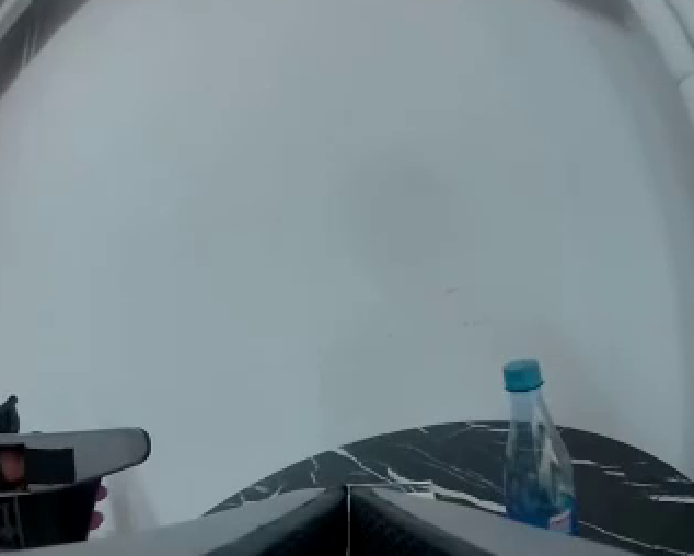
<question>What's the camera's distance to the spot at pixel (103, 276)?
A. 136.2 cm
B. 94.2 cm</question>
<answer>B.</answer>
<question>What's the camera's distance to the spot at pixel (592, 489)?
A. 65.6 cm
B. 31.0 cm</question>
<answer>B.</answer>
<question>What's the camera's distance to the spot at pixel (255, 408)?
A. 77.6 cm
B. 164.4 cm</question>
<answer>A.</answer>
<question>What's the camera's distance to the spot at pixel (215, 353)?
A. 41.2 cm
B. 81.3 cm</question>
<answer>B.</answer>
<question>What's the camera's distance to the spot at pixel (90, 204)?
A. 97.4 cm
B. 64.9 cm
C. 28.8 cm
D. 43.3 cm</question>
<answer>A.</answer>
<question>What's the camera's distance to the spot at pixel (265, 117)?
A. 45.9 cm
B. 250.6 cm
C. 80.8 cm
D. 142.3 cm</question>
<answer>C.</answer>
